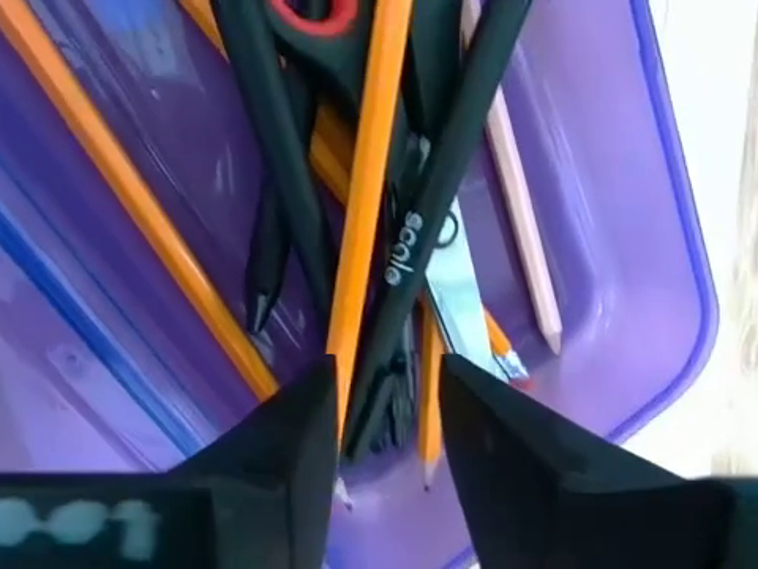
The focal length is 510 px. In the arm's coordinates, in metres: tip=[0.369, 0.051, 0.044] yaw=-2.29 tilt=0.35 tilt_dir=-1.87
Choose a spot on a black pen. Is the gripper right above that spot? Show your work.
Black pen: pixel (395, 275)
Going straight down, the gripper lands at: (362, 349)
Error right in the picture: about 0.007 m
Error up in the picture: about 0.019 m
Picture right, in the arm's axes = (cos(yaw), sin(yaw)) = (cos(-2.29), sin(-2.29)) = (-0.659, -0.752)
Picture up, in the arm's axes = (-sin(yaw), cos(yaw)) = (0.752, -0.659)
Move = error right * picture right + error up * picture up = 0.007 * (-0.659, -0.752) + 0.019 * (0.752, -0.659) = (0.010, -0.018) m
Goal = tip + move = (0.369, 0.051) + (0.010, -0.018) = (0.379, 0.033) m
Distance to move = sqrt(0.010^2 + (-0.018)^2) = 0.021 m
Lined up (within 0.02 m)? 0.021 >= 0.02, so no
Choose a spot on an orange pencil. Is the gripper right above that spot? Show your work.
Orange pencil: pixel (368, 176)
Going straight down, the gripper lands at: (362, 349)
Error right in the picture: about -0.003 m
Error up in the picture: about 0.043 m
Picture right, in the arm's axes = (cos(yaw), sin(yaw)) = (cos(-2.29), sin(-2.29)) = (-0.659, -0.752)
Picture up, in the arm's axes = (-sin(yaw), cos(yaw)) = (0.752, -0.659)
Move = error right * picture right + error up * picture up = -0.003 * (-0.659, -0.752) + 0.043 * (0.752, -0.659) = (0.034, -0.026) m
Goal = tip + move = (0.369, 0.051) + (0.034, -0.026) = (0.403, 0.025) m
Distance to move = sqrt(0.034^2 + (-0.026)^2) = 0.043 m
Lined up (within 0.02 m)? 0.043 >= 0.02, so no
